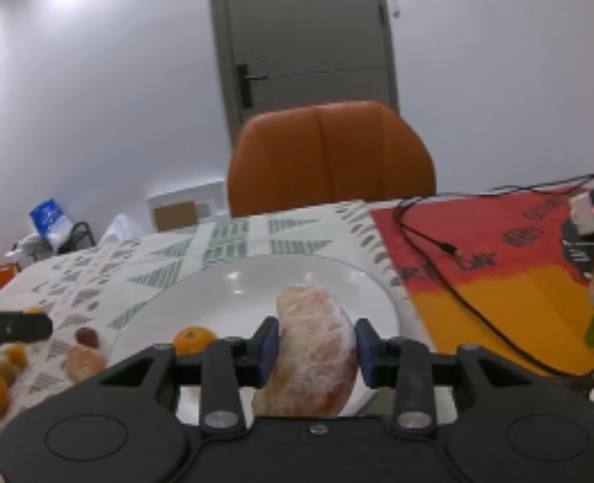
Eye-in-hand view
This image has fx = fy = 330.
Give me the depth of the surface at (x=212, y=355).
about 8 cm
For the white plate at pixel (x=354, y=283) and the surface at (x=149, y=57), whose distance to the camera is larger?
the surface at (x=149, y=57)
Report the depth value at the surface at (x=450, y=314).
about 25 cm
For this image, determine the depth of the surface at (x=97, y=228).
about 177 cm
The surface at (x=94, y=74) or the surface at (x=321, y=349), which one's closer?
the surface at (x=321, y=349)
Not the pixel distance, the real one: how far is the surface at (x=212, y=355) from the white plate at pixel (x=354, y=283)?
about 18 cm
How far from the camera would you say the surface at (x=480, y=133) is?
about 93 cm
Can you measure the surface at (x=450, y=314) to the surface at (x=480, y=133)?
about 93 cm
